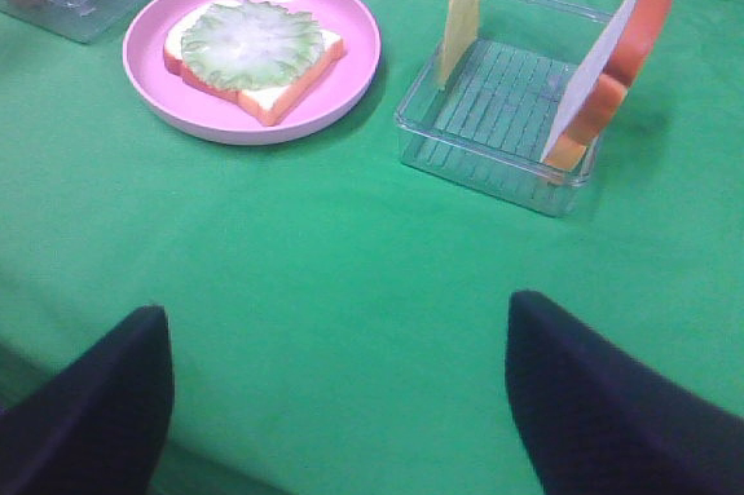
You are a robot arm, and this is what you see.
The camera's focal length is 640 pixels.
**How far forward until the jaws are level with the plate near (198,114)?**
0.382 meters

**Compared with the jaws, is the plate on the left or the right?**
Left

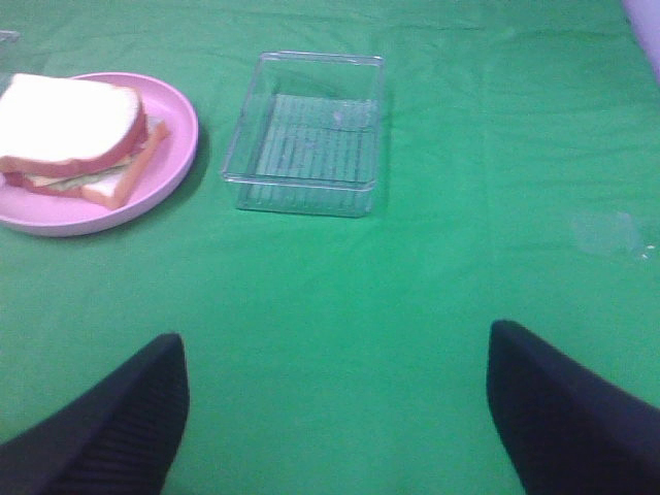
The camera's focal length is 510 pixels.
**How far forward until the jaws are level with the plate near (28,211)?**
0.331 meters

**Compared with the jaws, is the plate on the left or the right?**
Left

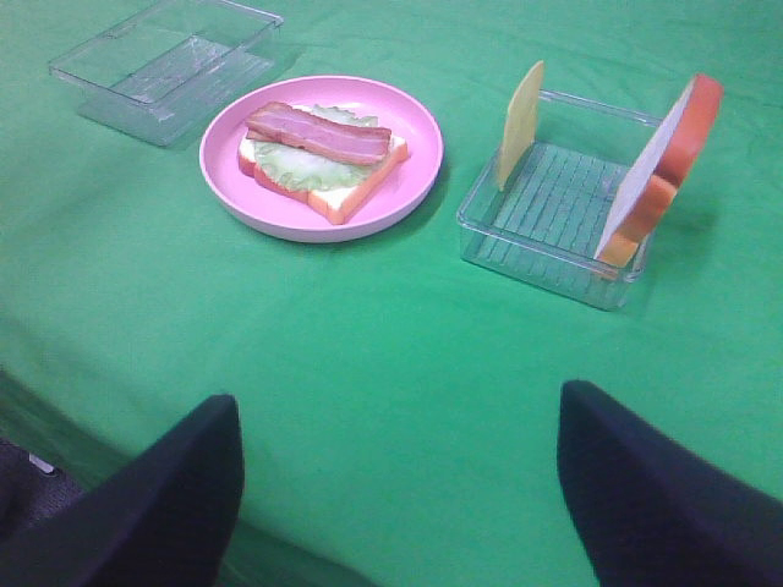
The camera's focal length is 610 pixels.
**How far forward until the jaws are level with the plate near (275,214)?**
0.382 meters

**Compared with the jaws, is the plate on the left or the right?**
Left

